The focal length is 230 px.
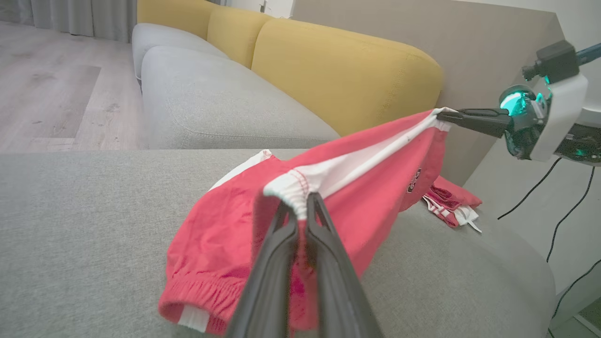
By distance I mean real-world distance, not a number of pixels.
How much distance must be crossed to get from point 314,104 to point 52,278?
96.5 cm

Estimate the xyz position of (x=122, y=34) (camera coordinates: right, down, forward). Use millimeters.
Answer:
(-2077, -1701, 2578)

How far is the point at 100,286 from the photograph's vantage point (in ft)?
0.528

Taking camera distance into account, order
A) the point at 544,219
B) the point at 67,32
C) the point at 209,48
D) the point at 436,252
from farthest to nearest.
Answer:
the point at 67,32
the point at 209,48
the point at 544,219
the point at 436,252

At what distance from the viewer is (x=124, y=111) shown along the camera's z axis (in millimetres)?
1195

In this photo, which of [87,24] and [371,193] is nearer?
[371,193]

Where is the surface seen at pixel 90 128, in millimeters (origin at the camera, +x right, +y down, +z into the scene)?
(-917, -222, 975)

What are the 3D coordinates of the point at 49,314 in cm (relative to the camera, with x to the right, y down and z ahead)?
(-16.2, 8.8, 13.7)

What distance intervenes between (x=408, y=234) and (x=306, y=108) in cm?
73.3

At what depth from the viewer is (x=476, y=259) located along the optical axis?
1.141ft

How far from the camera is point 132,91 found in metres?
1.437

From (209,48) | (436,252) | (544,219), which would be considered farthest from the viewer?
(209,48)

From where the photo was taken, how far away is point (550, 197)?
79.4 centimetres

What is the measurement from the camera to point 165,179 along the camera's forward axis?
0.929 feet

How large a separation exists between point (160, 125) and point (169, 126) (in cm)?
6.2

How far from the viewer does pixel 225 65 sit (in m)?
1.097

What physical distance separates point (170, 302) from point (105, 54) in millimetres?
2757

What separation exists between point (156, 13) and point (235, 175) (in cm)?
259.5

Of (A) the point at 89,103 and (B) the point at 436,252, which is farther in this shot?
(A) the point at 89,103

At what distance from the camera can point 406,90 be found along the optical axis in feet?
2.420

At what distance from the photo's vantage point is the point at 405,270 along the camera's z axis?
27.0 centimetres

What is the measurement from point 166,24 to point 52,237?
2662 mm
